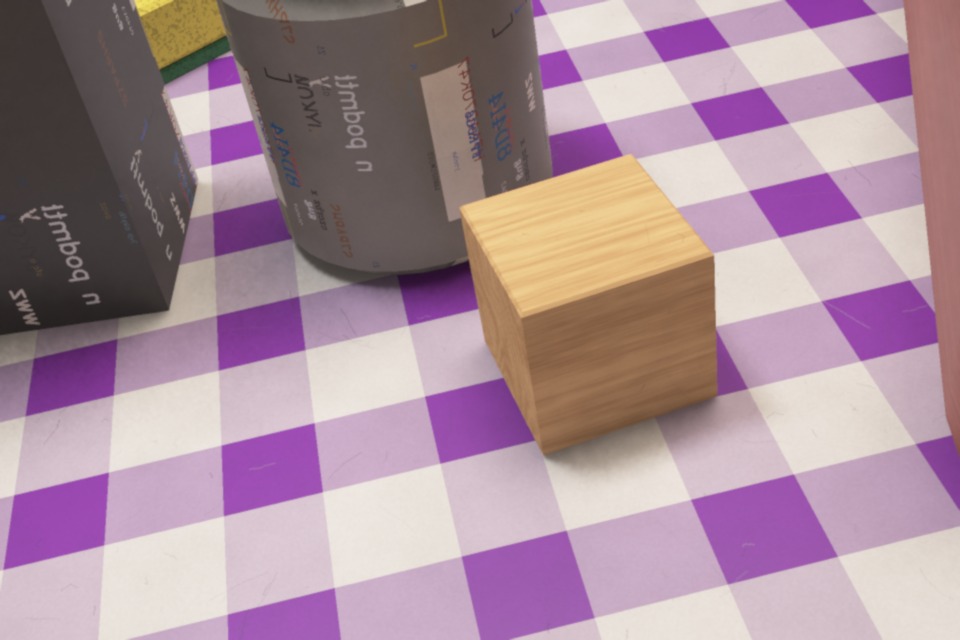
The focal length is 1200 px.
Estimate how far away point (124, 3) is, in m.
0.34
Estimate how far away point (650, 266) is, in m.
0.26
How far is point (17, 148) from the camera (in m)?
0.31
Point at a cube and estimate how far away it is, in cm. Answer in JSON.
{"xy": [593, 301], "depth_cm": 25.7}
